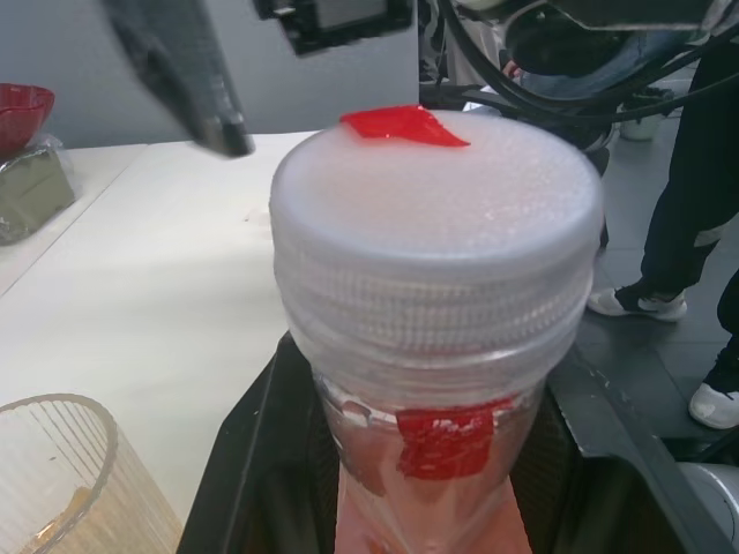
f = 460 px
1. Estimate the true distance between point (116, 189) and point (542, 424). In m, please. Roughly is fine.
0.57 m
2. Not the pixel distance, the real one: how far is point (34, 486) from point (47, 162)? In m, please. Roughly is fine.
0.43 m
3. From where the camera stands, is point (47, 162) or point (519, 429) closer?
point (519, 429)
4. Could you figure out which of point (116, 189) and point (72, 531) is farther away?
point (116, 189)
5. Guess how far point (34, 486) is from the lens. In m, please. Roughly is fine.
0.16 m
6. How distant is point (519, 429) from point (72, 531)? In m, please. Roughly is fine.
0.13 m
